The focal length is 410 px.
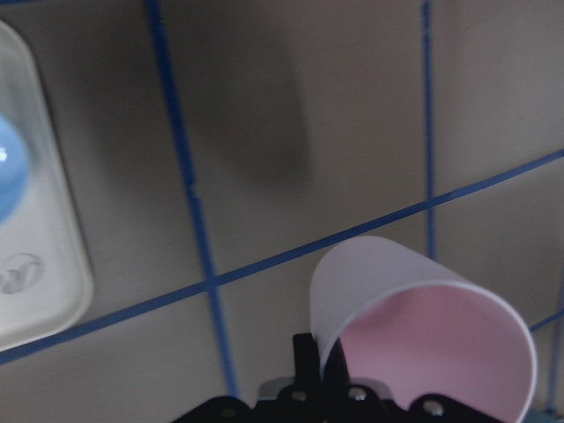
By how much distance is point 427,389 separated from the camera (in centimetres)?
17.9

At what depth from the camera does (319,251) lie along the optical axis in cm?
42.0

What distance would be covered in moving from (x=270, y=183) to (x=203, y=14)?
149 millimetres

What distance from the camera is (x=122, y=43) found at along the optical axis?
29.5 centimetres

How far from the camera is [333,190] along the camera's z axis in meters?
0.405

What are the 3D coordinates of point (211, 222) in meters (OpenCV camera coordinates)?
(-0.066, 0.010, 0.362)

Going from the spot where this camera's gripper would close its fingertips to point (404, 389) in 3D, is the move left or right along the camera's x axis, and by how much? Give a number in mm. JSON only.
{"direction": "right", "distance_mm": 41}

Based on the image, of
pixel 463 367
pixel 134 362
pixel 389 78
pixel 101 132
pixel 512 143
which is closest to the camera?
pixel 463 367

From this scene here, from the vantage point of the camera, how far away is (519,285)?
52.5cm

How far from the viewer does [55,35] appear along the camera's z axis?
10.73 inches

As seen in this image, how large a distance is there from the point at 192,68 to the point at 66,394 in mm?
288

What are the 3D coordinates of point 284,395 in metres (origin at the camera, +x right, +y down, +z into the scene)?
(0.000, 0.051, 0.114)

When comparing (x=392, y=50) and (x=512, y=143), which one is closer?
(x=392, y=50)

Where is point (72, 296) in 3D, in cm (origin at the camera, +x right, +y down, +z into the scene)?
(-17.0, 6.8, 32.5)

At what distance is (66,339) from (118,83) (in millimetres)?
208

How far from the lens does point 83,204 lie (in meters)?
0.310

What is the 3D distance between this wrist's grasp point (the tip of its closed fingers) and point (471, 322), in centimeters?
6.9

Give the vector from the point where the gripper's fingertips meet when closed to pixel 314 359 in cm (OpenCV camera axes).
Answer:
(-0.2, -0.8, -2.3)

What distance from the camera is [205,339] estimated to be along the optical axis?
406 mm

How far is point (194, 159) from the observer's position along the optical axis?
34.0cm

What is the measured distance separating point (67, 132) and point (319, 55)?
216 millimetres

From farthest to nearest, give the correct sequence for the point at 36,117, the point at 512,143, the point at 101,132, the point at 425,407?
1. the point at 512,143
2. the point at 101,132
3. the point at 36,117
4. the point at 425,407

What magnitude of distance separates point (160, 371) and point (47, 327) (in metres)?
0.112

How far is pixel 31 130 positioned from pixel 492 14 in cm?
42.4

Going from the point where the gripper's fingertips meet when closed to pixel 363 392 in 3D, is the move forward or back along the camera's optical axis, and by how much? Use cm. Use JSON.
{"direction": "back", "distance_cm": 4.7}

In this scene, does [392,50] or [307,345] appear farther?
[392,50]

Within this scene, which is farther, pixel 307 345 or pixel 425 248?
pixel 425 248
